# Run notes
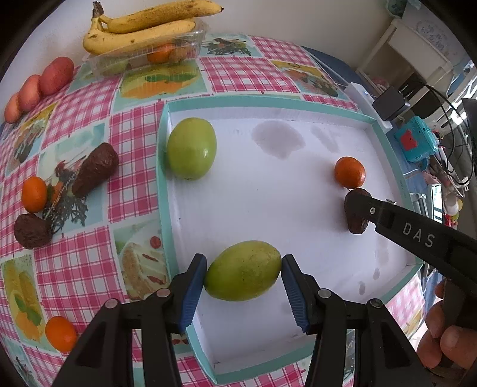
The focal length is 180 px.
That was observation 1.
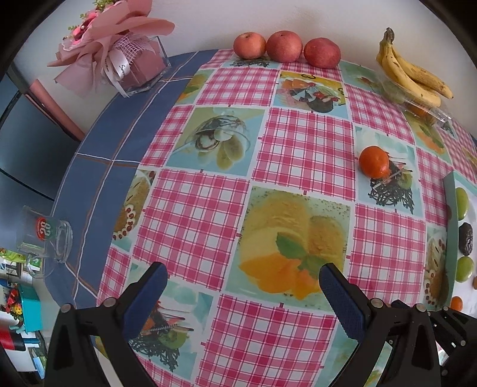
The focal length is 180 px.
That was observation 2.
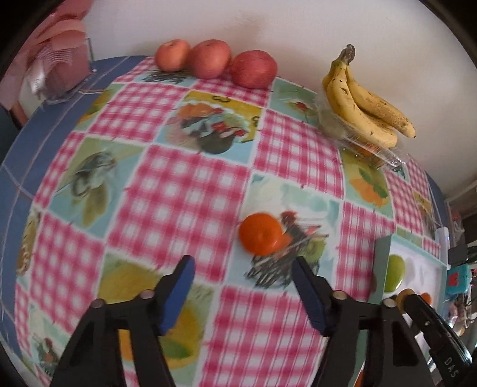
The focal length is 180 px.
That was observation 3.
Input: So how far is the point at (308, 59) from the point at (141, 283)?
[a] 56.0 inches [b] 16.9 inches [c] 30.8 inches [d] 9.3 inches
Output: [b]
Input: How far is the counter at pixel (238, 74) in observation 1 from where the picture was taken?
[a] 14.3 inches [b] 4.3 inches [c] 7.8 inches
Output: [c]
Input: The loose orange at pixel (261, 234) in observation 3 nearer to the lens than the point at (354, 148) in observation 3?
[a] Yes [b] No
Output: [a]
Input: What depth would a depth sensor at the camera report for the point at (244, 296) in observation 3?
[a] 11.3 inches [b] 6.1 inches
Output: [b]
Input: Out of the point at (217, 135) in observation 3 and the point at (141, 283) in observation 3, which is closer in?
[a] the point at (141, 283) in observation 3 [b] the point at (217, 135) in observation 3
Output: [a]
